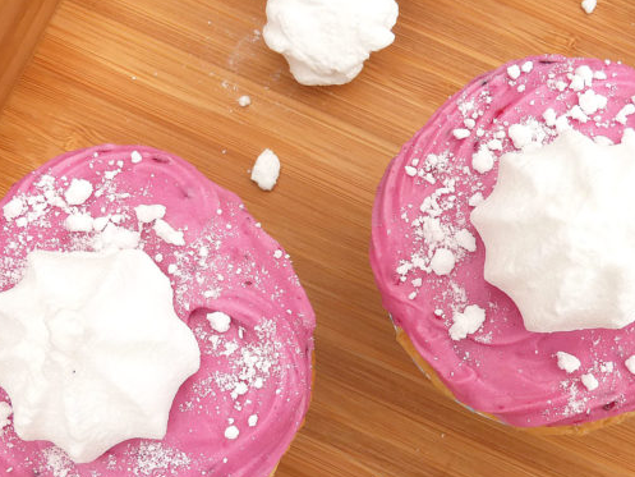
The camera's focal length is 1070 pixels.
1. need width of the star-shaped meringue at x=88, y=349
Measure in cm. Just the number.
3.3
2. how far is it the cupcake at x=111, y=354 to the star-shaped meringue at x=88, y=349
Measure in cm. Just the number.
0.4
